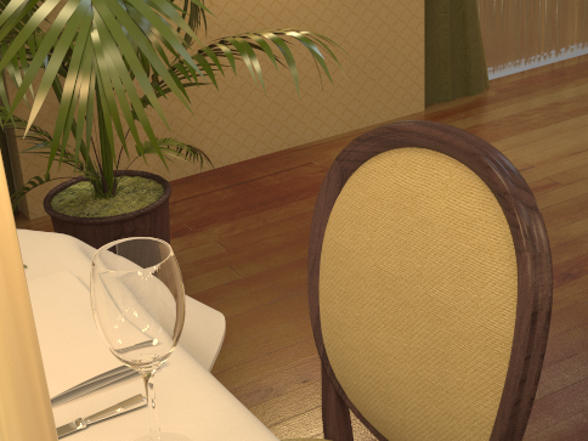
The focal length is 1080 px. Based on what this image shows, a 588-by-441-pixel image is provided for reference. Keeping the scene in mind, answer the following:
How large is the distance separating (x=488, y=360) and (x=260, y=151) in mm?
2748

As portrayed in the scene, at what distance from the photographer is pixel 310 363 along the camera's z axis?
8.64 ft

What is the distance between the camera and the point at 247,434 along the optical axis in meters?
1.10

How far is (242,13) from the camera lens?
3.72m

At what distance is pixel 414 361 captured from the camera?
4.46 ft

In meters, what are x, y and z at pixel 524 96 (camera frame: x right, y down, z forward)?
(0.92, -0.50, 4.39)

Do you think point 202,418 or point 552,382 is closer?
point 202,418

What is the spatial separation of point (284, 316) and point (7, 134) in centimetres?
123

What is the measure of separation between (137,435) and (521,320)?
44 cm

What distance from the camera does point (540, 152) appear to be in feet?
12.6

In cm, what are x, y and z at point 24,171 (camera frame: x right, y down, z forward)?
(-87, -16, 347)

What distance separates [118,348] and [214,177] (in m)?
2.82

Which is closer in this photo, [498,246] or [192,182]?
[498,246]

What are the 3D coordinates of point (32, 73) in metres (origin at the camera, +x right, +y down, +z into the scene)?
(-0.49, -0.27, 2.00)

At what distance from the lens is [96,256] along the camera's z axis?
3.24 ft

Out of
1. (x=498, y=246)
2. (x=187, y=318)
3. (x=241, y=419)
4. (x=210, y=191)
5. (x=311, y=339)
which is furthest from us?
(x=210, y=191)

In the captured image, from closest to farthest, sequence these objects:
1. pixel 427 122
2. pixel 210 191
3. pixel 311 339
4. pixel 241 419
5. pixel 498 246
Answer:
pixel 241 419
pixel 498 246
pixel 427 122
pixel 311 339
pixel 210 191

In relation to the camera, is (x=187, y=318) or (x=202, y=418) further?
(x=187, y=318)

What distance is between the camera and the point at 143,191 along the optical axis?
9.69 ft

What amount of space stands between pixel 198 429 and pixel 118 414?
94mm

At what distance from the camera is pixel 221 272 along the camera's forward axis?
3106 millimetres

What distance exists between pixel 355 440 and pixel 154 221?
870mm

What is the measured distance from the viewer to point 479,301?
1.26 meters
